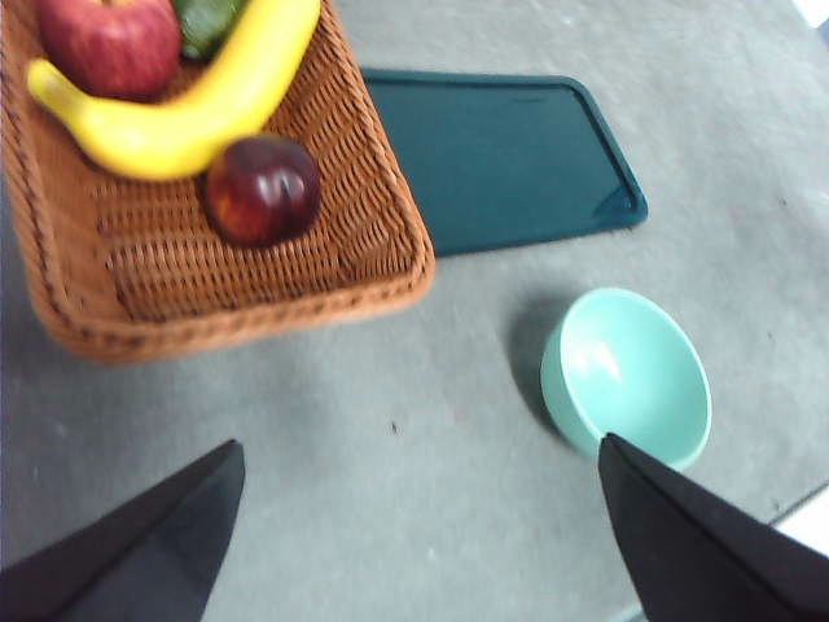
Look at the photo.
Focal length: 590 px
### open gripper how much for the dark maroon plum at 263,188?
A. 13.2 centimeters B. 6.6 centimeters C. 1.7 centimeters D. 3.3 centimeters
B. 6.6 centimeters

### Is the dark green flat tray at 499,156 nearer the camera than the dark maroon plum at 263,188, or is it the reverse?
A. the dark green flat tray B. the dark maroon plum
B. the dark maroon plum

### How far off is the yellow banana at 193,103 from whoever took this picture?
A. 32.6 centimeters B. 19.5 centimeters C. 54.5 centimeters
A. 32.6 centimeters

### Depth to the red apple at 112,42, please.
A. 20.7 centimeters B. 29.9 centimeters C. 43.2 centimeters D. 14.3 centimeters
B. 29.9 centimeters

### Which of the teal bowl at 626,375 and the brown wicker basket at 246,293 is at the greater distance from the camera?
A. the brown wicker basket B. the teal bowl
B. the teal bowl

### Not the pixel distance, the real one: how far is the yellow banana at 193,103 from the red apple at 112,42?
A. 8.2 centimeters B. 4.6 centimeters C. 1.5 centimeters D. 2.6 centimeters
B. 4.6 centimeters

